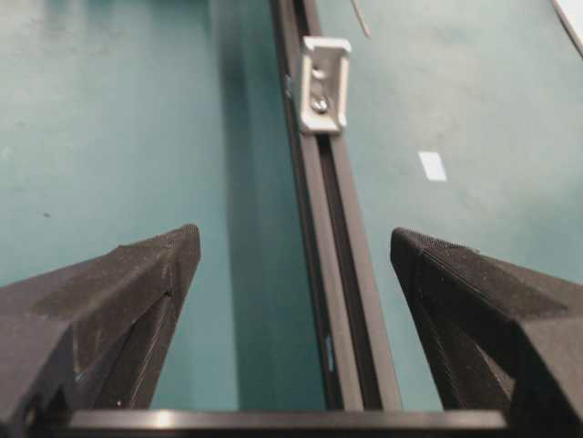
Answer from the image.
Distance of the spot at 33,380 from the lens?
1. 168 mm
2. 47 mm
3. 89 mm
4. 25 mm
3
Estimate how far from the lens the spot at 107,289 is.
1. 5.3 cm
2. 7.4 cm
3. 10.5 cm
3
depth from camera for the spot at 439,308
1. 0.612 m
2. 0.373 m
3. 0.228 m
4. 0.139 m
4
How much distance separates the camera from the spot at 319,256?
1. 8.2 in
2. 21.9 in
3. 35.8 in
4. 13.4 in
1
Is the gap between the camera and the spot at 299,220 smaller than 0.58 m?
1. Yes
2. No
1
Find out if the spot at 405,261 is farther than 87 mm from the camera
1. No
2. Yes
2
